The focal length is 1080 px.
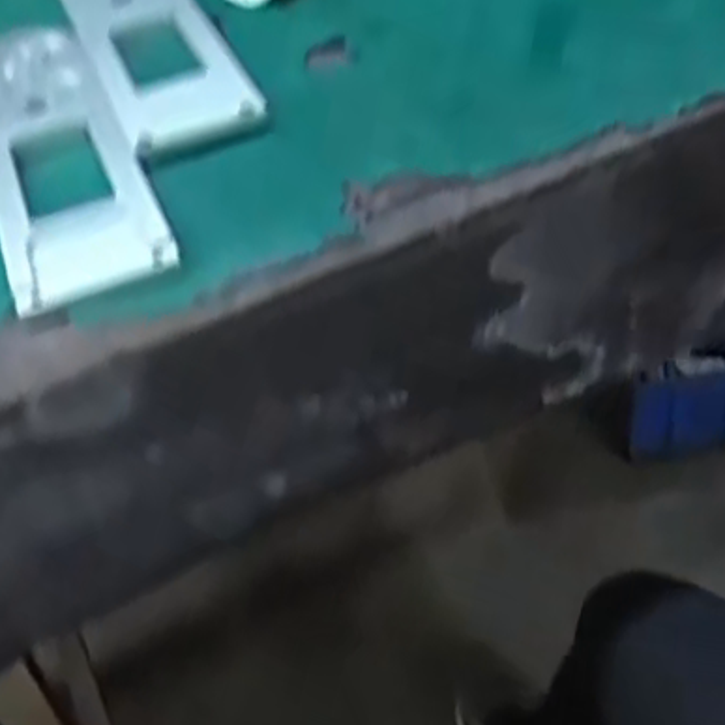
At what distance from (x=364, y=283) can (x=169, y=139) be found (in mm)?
148

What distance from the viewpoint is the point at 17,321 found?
49.1 cm

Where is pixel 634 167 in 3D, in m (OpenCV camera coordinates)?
(0.140, -0.100, 0.556)

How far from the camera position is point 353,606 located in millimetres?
1186

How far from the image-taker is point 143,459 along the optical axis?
1.788ft

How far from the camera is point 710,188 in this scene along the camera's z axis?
58.3 centimetres

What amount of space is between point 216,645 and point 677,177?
0.78 m

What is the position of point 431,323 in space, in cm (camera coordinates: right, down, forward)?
(3.6, -2.0, 56.0)

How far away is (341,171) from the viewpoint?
1.997 ft

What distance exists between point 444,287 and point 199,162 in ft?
0.50

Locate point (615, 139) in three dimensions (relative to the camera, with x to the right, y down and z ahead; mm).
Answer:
(129, -114, 550)

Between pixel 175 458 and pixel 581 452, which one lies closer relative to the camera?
pixel 175 458

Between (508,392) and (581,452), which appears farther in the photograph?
(581,452)

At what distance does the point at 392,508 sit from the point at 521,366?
1.910ft

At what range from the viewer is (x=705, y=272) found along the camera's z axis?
62.8 cm

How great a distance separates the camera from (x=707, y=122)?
560 millimetres

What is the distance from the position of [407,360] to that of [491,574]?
67.0 cm

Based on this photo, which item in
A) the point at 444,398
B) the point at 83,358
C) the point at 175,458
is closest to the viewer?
the point at 83,358

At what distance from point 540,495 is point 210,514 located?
0.69m

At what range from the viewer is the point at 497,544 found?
46.83 inches

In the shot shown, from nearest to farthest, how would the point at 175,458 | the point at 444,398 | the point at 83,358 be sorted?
the point at 83,358 < the point at 175,458 < the point at 444,398

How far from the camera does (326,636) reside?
1.19 m

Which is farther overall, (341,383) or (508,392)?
(508,392)
